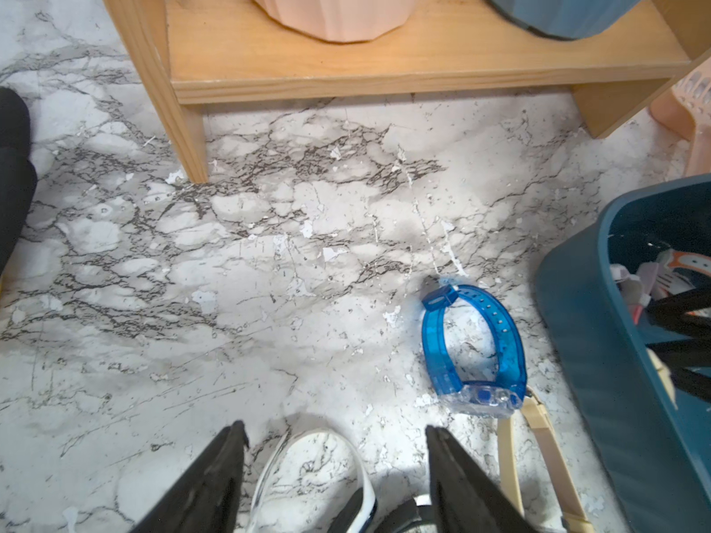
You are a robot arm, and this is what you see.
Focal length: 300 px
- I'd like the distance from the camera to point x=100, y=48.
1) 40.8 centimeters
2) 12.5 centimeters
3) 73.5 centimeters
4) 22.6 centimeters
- 4
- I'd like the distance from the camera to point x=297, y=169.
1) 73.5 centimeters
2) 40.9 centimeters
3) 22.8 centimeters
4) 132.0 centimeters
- 3
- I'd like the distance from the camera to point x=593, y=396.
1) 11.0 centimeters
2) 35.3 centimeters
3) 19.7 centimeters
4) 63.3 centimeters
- 3
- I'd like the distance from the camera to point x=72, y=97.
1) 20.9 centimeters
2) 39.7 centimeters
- 1
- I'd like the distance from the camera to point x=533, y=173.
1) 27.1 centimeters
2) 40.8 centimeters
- 1
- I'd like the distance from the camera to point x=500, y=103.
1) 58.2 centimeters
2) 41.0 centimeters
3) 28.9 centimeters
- 3
